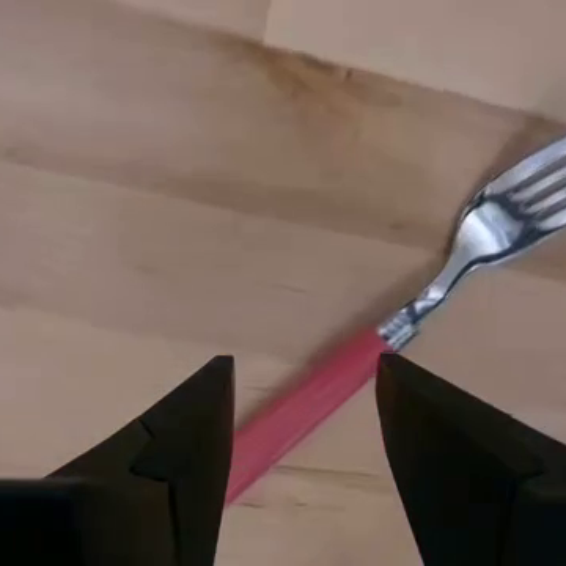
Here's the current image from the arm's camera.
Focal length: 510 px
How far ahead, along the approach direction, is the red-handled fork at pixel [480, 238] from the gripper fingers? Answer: approximately 2.0in
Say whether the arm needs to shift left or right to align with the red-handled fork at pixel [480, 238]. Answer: right
